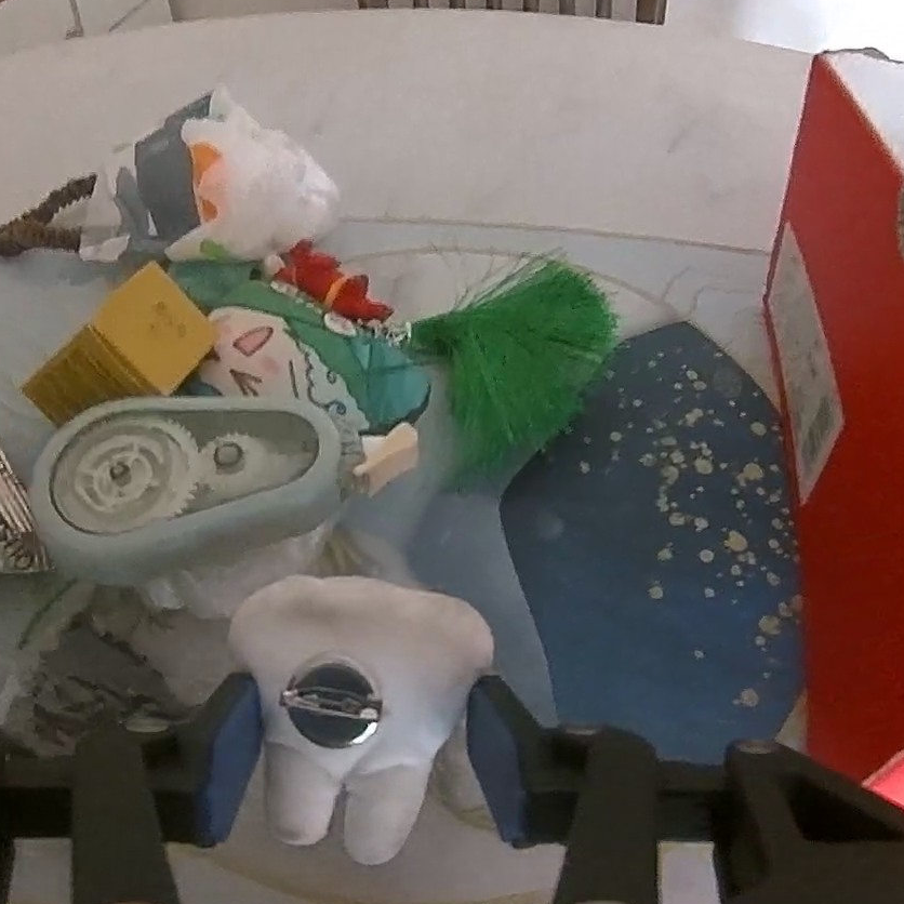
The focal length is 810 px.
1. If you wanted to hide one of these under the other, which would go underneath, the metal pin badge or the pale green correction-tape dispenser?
The metal pin badge.
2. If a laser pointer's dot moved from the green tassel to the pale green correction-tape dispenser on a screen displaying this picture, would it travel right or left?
Left.
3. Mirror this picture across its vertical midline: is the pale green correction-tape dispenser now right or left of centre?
Right.
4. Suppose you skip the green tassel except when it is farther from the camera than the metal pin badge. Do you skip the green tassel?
No.
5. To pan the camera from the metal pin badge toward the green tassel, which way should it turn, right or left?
Right.
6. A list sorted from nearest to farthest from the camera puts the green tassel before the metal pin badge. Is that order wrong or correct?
Wrong.
